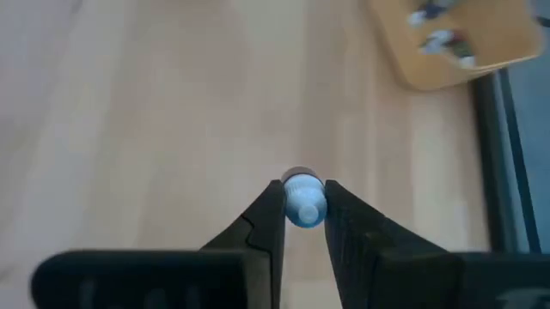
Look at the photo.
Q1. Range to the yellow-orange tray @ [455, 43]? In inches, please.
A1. It's 15.0 inches away.

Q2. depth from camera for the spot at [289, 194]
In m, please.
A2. The depth is 0.100 metres.

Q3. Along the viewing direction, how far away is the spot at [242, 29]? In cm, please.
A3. Close to 31.5 centimetres.

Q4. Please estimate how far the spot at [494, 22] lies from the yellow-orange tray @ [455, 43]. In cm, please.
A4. About 4.5 centimetres, straight-line.

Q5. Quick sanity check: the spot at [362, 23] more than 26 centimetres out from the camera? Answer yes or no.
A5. yes

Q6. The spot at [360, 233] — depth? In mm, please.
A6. 68 millimetres, roughly.

